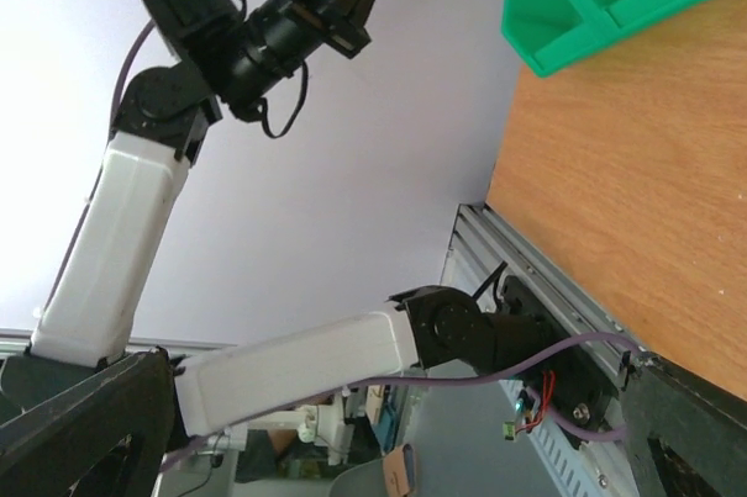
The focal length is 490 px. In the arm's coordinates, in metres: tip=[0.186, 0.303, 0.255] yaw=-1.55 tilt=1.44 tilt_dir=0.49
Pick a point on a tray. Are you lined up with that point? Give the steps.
Tray: at (579, 0)
Going straight down, the gripper lands: right of the image
Gap right in the image ≈ -0.072 m
Gap up in the image ≈ 0.331 m
Image right, in the arm's axes = (cos(yaw), sin(yaw)) = (cos(-1.55), sin(-1.55)) = (0.021, -1.000)
Image up, in the arm's axes = (-sin(yaw), cos(yaw)) = (1.000, 0.021)
Move = gap right × image right + gap up × image up = -0.072 × (0.021, -1.000) + 0.331 × (1.000, 0.021) = (0.329, 0.079) m
Goal = tip + move = (0.186, 0.303) + (0.329, 0.079) = (0.515, 0.382) m
Length of the move = √(0.329² + 0.079²) = 0.338 m
Lined up (within 0.02 m)? 0.338 ≥ 0.02, so no
